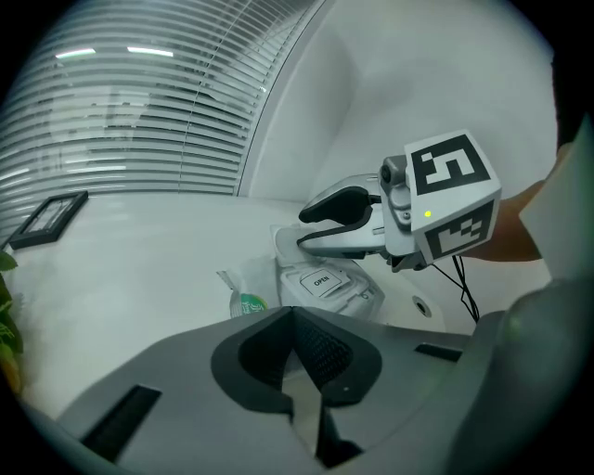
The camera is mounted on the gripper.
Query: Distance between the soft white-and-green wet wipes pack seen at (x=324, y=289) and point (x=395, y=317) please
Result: 0.201 meters
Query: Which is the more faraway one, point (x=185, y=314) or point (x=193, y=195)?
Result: point (x=193, y=195)
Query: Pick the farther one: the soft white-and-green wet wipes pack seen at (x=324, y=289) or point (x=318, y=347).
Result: the soft white-and-green wet wipes pack seen at (x=324, y=289)
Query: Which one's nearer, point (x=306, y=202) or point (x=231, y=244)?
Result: point (x=231, y=244)
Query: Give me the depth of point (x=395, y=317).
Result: 0.213 meters
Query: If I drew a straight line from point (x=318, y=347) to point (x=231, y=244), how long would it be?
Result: 0.189 meters
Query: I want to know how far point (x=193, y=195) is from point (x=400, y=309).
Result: 0.541 meters
